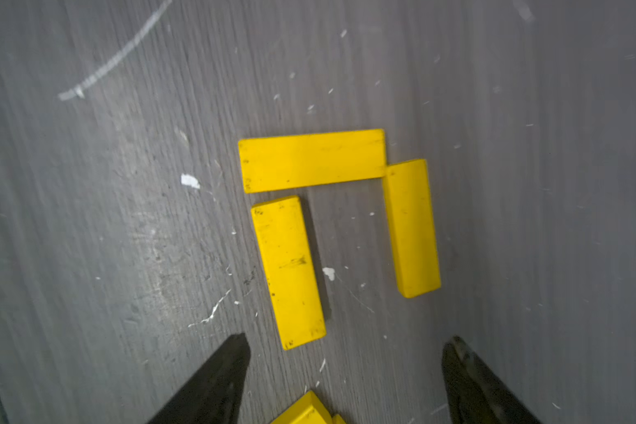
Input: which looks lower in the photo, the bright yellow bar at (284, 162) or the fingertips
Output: the fingertips
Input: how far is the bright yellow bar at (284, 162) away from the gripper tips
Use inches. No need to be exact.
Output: 4
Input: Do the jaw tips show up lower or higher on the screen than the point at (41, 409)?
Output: higher
